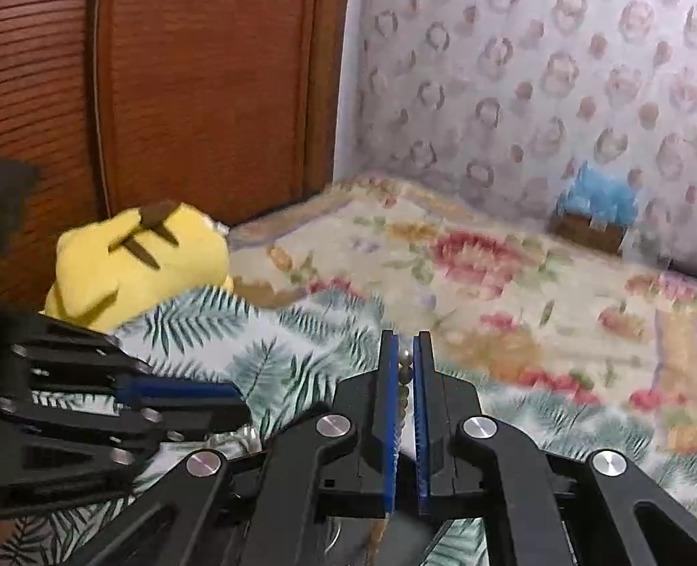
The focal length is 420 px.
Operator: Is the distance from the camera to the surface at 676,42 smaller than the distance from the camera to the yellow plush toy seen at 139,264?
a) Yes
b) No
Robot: b
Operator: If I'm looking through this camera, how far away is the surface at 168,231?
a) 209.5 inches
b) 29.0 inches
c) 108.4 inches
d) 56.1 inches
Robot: b
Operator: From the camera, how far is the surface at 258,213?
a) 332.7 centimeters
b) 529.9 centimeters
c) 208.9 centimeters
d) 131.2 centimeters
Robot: d
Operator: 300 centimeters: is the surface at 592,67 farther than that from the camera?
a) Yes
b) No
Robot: b
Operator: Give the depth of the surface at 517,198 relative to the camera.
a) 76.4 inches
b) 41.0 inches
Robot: a
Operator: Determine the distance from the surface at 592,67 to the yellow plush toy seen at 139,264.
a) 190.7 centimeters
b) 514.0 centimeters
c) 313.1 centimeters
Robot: a
